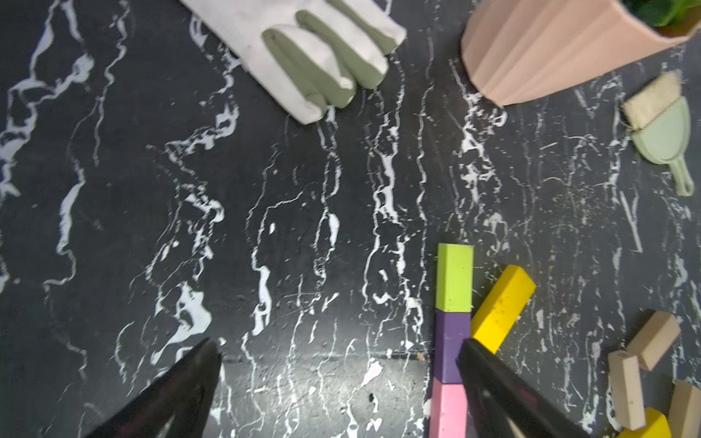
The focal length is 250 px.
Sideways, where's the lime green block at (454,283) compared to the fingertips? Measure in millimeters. 106 to the right
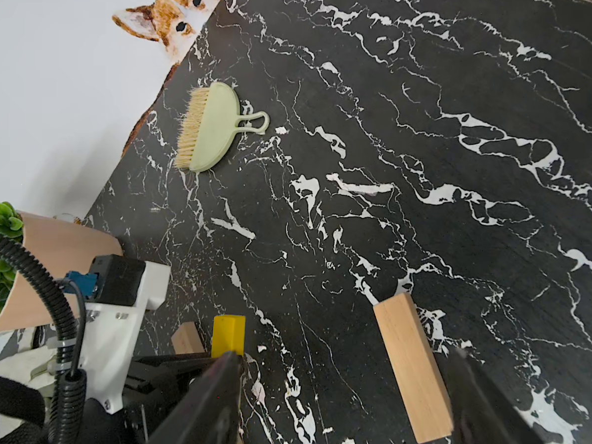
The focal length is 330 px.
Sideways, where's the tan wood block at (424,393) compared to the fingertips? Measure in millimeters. 54 to the right
